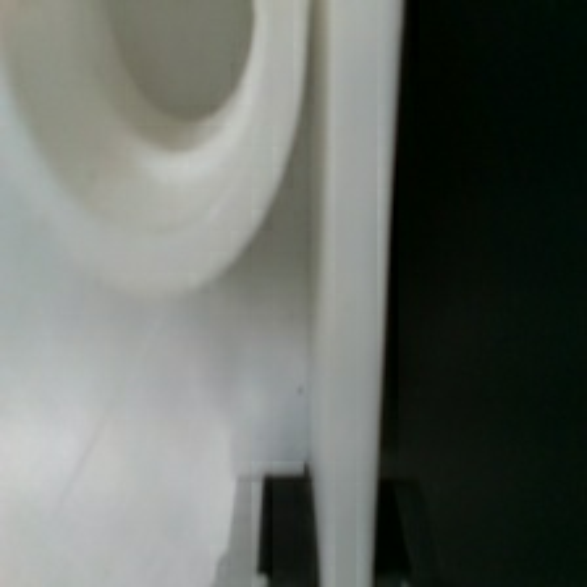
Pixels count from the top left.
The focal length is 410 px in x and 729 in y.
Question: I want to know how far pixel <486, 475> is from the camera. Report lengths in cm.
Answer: Roughly 9.9 cm.

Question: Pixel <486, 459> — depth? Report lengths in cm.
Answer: Roughly 9.8 cm.

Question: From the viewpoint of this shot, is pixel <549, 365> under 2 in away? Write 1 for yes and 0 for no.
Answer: 0

